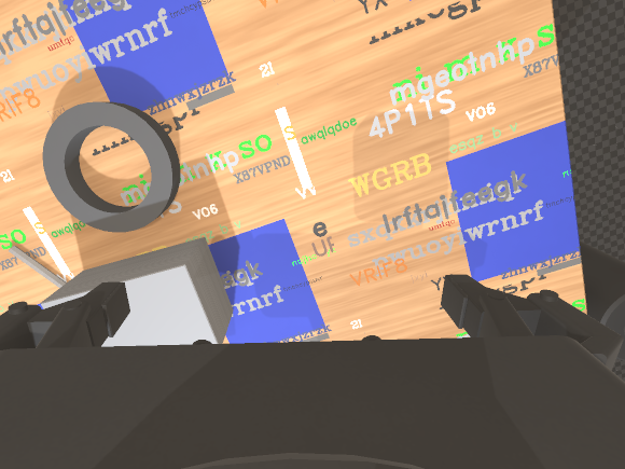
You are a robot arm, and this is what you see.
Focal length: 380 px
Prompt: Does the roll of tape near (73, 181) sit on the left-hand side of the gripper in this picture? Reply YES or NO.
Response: YES

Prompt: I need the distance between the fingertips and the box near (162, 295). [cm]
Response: 22 centimetres

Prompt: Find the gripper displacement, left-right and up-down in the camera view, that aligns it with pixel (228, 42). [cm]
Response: left: 4 centimetres / up: 10 centimetres

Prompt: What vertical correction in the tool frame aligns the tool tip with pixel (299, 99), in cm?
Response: up: 6 centimetres

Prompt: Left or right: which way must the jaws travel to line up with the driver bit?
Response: left

